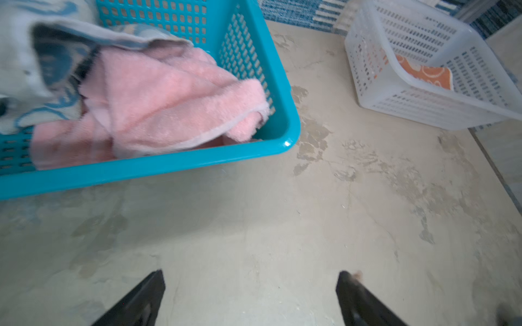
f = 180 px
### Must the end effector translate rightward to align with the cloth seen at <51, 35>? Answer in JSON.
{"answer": false}

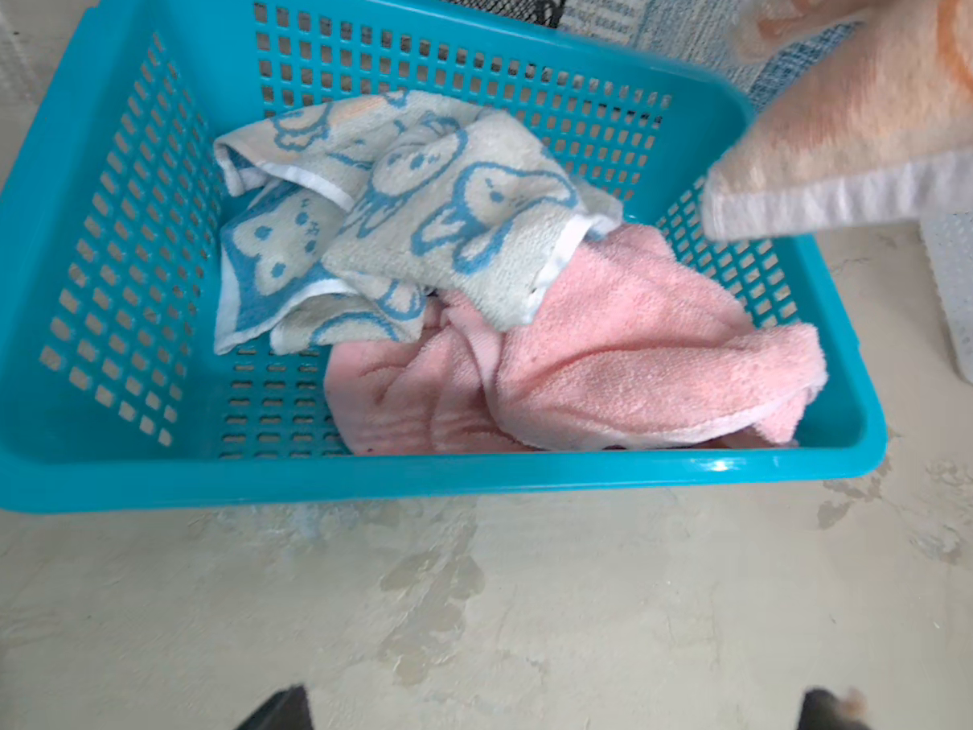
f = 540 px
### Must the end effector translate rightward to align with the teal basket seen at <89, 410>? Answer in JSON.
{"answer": false}

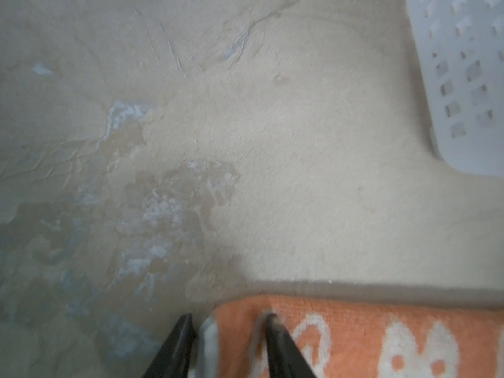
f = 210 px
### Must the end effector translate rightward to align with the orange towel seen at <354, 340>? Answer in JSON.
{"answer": true}

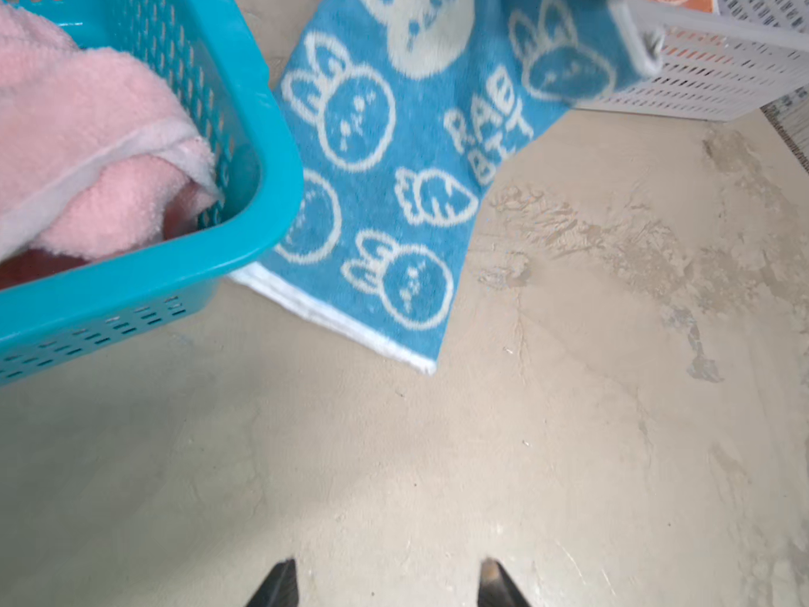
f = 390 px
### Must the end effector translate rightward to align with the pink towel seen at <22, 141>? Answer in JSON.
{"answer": false}

